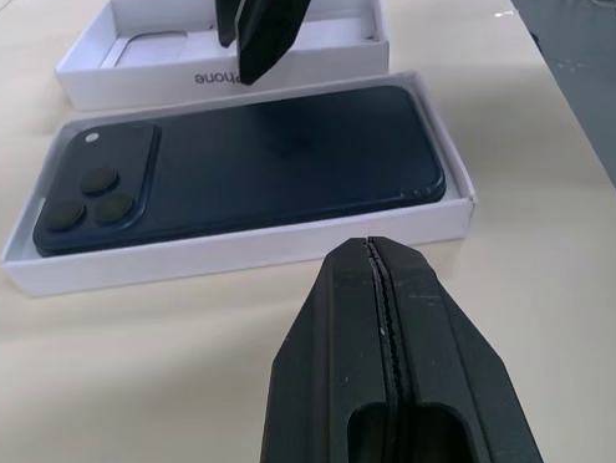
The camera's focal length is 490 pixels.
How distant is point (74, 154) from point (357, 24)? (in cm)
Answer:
19.1
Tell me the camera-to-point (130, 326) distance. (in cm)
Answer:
17.1
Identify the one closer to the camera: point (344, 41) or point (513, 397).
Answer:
point (513, 397)
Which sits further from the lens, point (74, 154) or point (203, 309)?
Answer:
point (74, 154)
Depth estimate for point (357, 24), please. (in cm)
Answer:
30.4
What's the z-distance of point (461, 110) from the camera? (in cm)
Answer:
23.9
